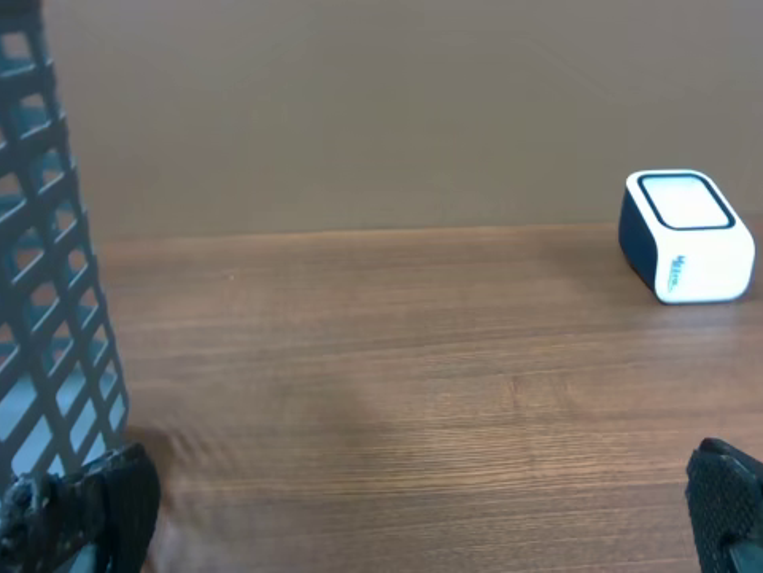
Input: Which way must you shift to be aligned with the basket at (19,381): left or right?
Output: left
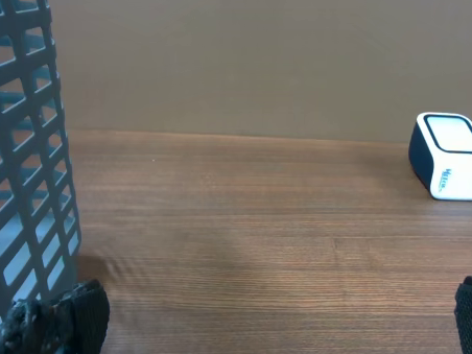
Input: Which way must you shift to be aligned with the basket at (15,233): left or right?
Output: left
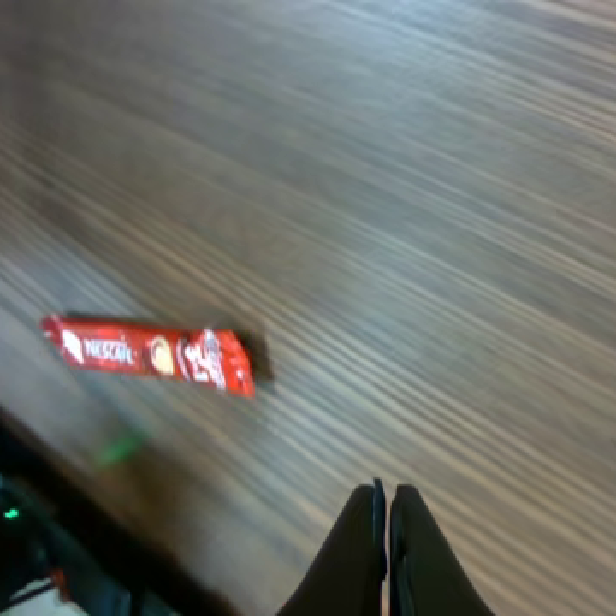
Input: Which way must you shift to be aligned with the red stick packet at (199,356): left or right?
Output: left
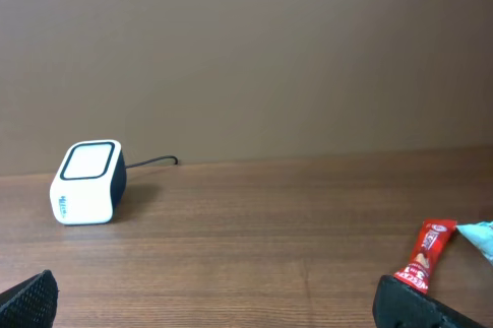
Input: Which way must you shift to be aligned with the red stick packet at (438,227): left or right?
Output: right
